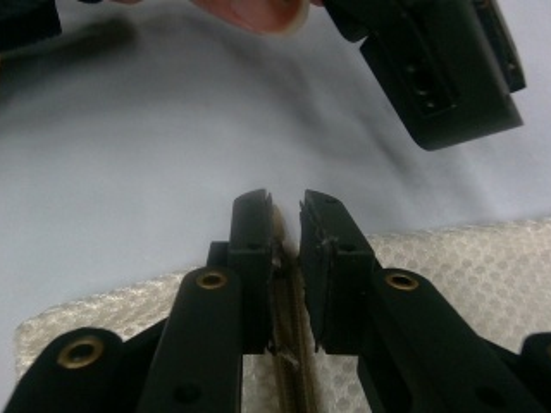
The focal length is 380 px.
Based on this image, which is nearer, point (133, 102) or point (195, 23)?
point (133, 102)

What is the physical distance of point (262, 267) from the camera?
75 millimetres

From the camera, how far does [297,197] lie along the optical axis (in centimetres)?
13.3

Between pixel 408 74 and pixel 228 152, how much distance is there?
7.1 centimetres

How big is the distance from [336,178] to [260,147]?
0.100ft

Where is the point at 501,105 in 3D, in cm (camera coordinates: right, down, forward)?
(5.3, -2.4, 9.2)

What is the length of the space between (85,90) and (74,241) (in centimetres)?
7.0

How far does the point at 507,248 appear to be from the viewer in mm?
123

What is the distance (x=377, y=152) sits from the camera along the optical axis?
0.470ft

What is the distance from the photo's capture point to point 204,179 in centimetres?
13.5

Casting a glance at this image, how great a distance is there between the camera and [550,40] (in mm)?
176

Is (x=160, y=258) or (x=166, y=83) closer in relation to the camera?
(x=160, y=258)

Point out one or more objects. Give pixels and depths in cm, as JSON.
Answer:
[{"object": "zipper", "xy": [288, 345], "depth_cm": 8.8}]

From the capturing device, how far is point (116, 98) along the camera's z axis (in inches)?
5.98

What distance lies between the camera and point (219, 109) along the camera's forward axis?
0.494 feet

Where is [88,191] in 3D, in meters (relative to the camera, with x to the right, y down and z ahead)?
(-0.068, -0.005, 0.131)

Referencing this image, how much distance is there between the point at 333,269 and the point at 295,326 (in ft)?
0.08

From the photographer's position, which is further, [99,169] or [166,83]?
[166,83]
